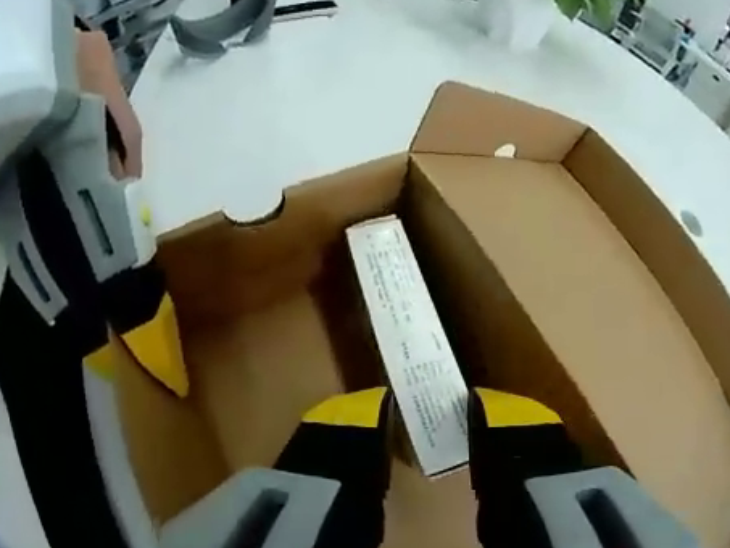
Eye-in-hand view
Query: How much distance separates the camera from the white bench @ [326, 73]? Round it.
Result: around 28 centimeters
Query: Which would the camera see as farther away: the surface at [248, 41] or the slim white printed carton @ [406, 339]?
Result: the surface at [248, 41]
Query: Which one is farther, camera-wise: the surface at [163, 176] or the surface at [405, 142]?
Result: the surface at [405, 142]
Query: What is the distance between the camera and the surface at [513, 78]? Round it.
Result: around 36 centimeters
Query: I want the one farther from the camera, the surface at [298, 123] or the surface at [476, 62].
Result: the surface at [476, 62]
Query: Give the depth of the surface at [530, 497] relative to the camera. Round it.
Result: around 5 centimeters
